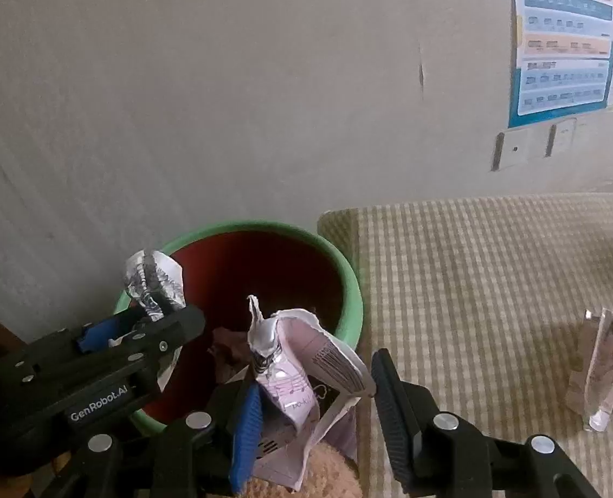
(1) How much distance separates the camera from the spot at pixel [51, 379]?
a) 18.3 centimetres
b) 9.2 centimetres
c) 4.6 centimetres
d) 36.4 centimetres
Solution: b)
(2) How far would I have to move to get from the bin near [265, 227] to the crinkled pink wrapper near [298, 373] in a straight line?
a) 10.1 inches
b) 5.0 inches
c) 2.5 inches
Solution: a)
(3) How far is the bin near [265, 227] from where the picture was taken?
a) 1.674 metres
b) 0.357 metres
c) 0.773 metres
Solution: b)
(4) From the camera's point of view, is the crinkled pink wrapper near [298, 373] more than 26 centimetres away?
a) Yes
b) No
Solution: b)
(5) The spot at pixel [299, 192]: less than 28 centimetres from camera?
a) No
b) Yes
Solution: a)
